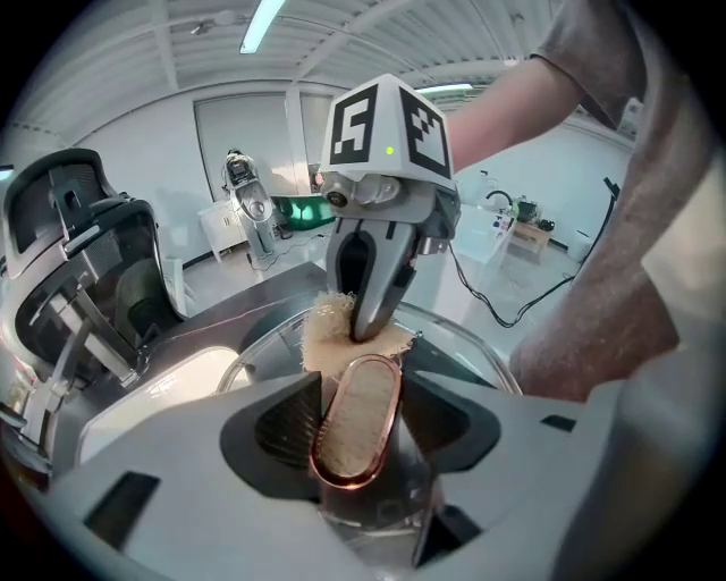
Measured from the camera, is the spot at column 326, row 355 farther than the spot at column 300, row 387?
=> Yep
The spot at column 504, row 336 is it farther from camera than the spot at column 284, row 306?
=> Yep
Which is nearer in depth, the lid at column 482, row 354 or the spot at column 355, row 146?
=> When the lid at column 482, row 354 and the spot at column 355, row 146 are compared by distance to the camera, the closer is the spot at column 355, row 146.
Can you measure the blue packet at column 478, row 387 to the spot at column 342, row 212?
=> I don't see any blue packet in this image.
